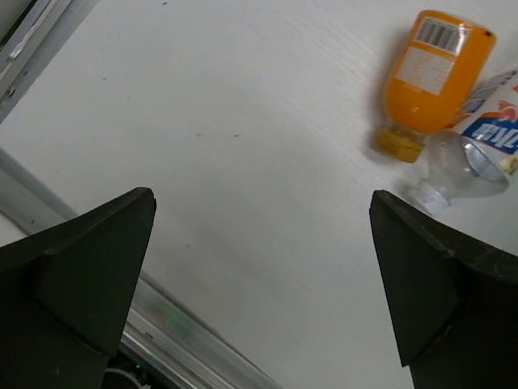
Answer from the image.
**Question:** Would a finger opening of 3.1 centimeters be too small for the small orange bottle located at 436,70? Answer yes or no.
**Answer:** Yes

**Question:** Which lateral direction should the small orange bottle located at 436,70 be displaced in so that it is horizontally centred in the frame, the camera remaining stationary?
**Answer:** Left

